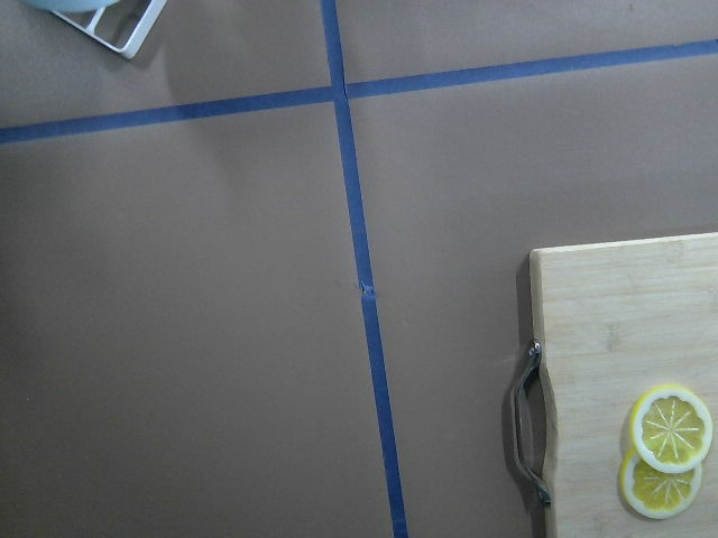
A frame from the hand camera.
- pixel <626, 22> z-depth: 362mm
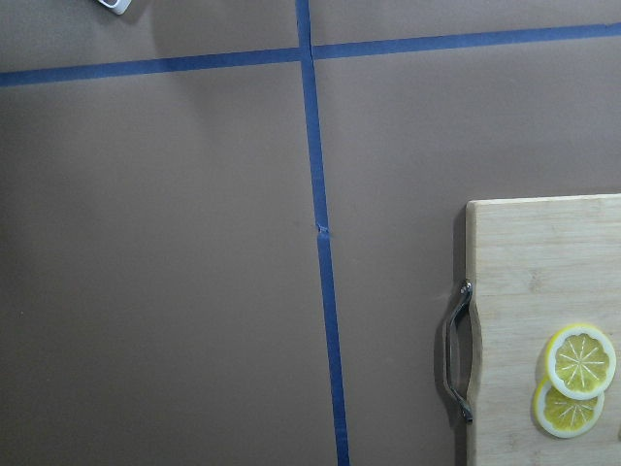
- pixel <528, 326> z-depth: 357mm
